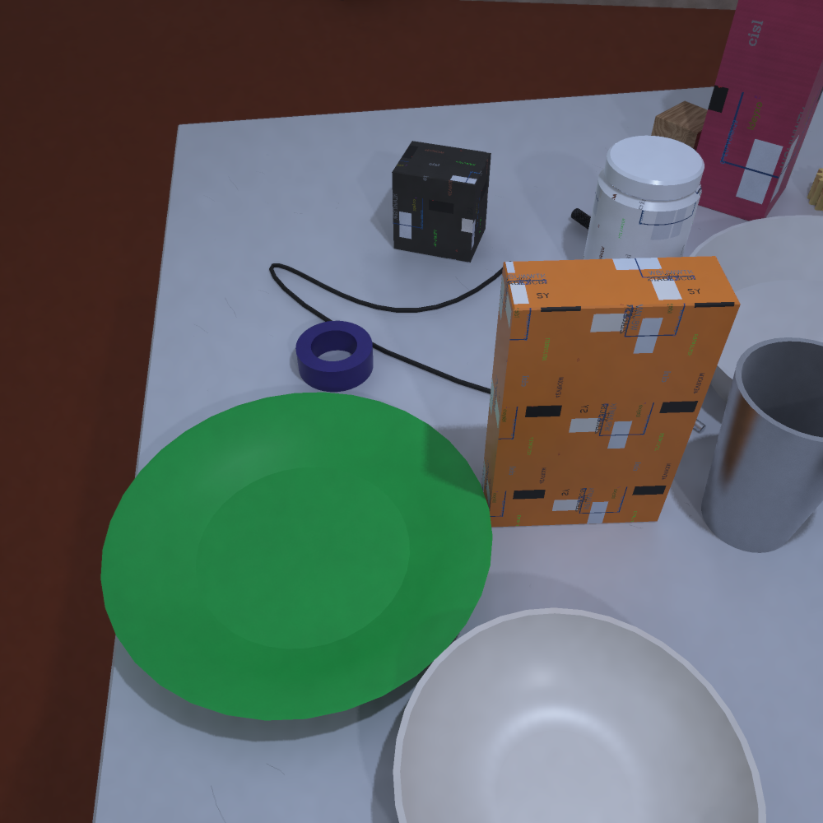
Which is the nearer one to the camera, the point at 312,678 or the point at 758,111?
the point at 312,678

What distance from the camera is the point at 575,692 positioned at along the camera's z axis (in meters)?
0.38

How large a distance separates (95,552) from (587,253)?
99.0cm

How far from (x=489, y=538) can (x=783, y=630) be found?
162 mm

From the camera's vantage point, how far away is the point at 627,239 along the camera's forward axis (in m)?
0.55

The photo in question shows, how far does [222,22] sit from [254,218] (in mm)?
2467

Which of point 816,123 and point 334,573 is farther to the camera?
point 816,123

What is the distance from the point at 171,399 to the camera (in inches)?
21.02

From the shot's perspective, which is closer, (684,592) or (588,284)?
(588,284)

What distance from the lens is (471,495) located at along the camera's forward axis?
449mm

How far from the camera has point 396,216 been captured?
2.062 feet

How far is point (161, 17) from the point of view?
2.81m

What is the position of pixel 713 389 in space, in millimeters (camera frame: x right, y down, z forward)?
(207, -15, 538)

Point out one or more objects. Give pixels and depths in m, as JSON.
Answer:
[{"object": "cup", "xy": [767, 453], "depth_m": 0.385}, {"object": "plate", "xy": [296, 555], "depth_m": 0.443}]

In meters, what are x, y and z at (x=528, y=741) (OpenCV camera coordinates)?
(0.056, 0.156, 0.372)

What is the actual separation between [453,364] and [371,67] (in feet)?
7.32

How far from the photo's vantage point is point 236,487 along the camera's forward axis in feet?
1.56

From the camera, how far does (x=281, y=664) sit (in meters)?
0.40
